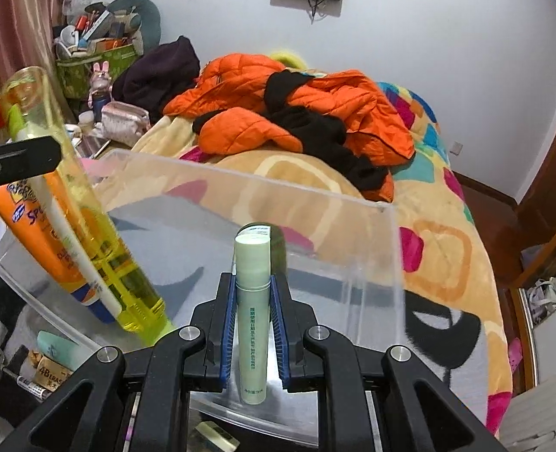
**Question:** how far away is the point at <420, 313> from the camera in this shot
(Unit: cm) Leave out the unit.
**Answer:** 20.0

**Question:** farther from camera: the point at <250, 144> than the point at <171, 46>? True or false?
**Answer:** false

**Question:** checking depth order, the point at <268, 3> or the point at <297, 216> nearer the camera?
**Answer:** point at <297, 216>

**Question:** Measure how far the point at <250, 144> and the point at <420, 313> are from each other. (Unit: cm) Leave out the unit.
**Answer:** 39.0

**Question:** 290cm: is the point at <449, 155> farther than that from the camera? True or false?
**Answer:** false

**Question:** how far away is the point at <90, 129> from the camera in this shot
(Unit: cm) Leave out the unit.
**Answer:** 79.3

